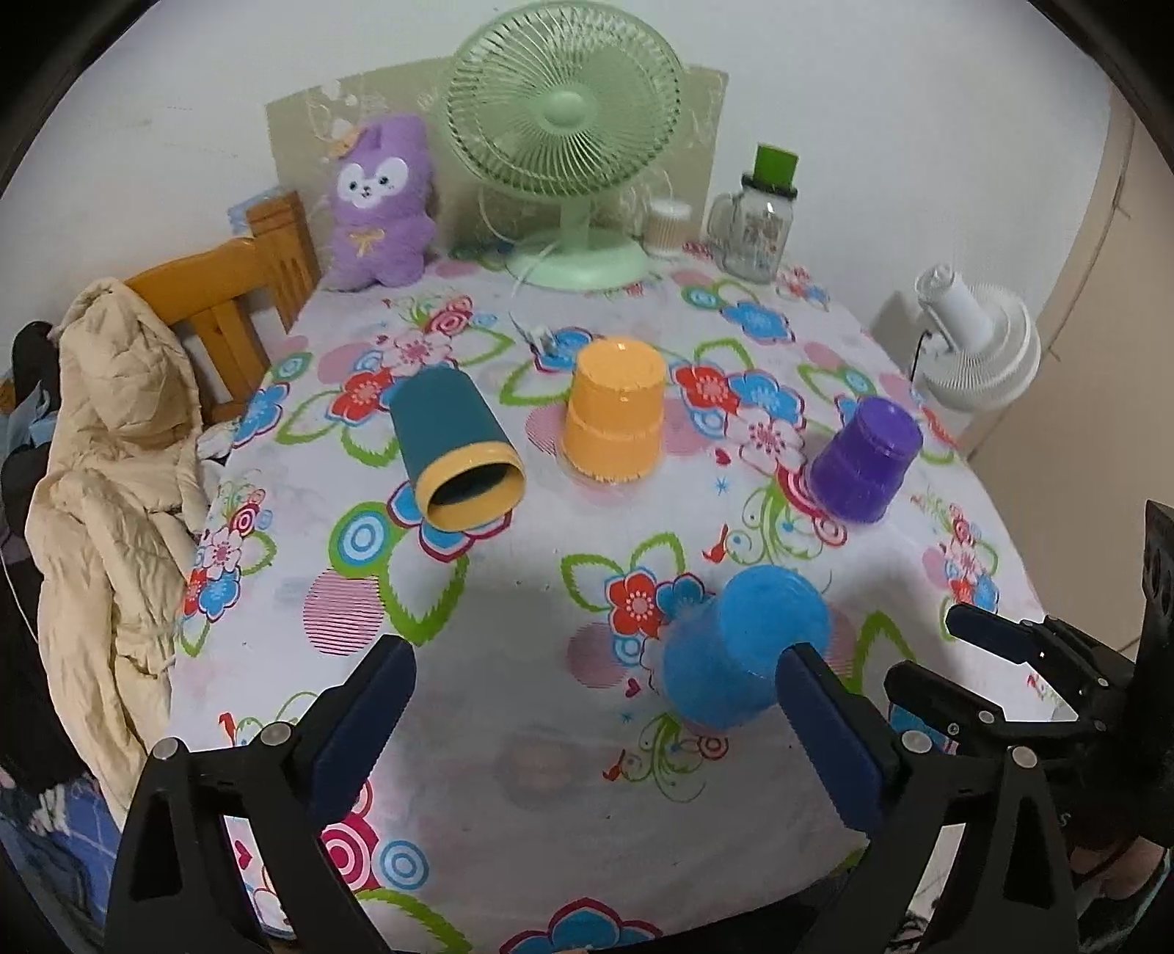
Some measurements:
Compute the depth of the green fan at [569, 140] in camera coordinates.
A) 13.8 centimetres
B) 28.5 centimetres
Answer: B)
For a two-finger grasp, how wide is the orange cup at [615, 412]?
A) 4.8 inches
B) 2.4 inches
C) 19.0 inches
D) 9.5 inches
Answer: B)
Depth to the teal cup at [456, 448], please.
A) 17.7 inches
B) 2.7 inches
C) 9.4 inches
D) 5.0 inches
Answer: C)
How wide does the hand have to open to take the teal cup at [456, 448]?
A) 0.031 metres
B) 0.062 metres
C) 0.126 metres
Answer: B)
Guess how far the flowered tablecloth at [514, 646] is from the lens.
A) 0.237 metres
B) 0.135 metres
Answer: A)
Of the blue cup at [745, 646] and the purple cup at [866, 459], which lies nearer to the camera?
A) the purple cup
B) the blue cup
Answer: B)
